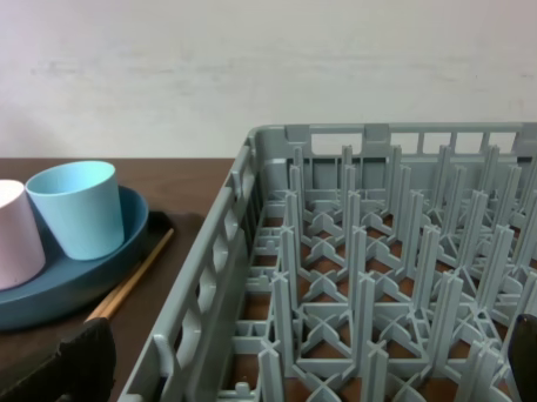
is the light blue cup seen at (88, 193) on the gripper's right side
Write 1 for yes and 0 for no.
0

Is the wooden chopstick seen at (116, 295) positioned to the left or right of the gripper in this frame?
left

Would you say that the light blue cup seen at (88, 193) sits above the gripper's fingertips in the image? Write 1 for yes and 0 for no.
1

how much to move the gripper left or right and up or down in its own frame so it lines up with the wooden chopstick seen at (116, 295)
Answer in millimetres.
178 mm left; 137 mm down

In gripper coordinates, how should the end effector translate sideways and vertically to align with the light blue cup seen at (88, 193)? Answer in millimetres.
206 mm left; 56 mm down

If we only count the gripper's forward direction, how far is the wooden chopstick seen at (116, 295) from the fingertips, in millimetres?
201 mm

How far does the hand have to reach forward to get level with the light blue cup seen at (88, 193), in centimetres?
24.2 cm

